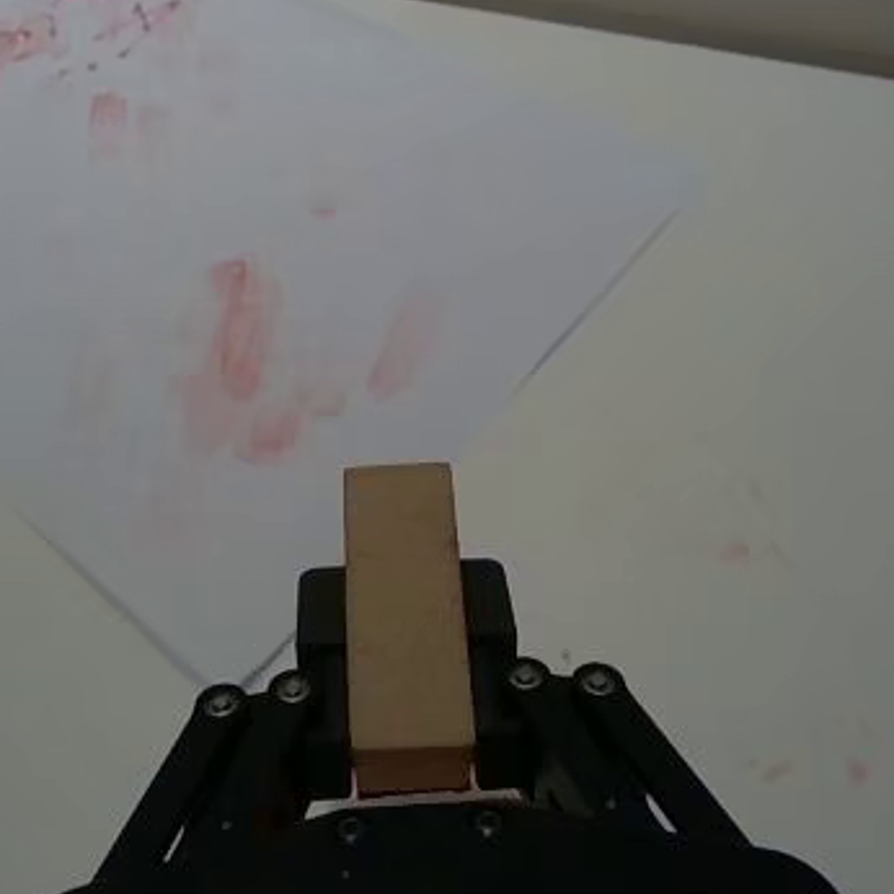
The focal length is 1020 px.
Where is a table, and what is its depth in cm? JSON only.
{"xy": [768, 556], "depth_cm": 23.8}
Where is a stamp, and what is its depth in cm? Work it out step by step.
Pixel: (406, 618)
Edges: (346, 631), (465, 625)
Apparent size = sqrt((465 - 346)^2 + (631 - 625)^2) = 119 px
Real size ≈ 1.8 cm
Depth = focal length * real size / apparent size = 1020 * 1.8 / 119 = 15.4 cm
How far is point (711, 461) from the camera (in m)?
0.254
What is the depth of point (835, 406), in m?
0.259
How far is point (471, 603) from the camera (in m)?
0.155
